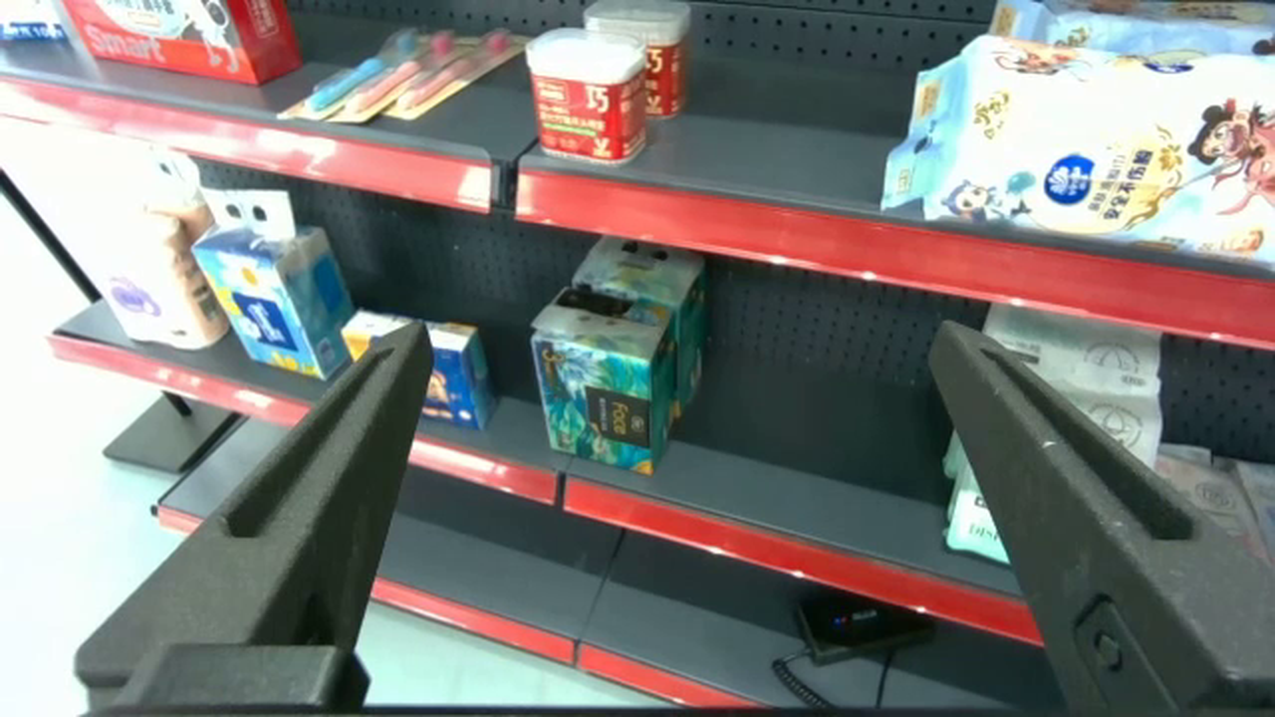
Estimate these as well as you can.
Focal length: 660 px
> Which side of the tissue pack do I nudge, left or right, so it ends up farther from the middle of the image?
Left.
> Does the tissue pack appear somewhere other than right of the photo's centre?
No.
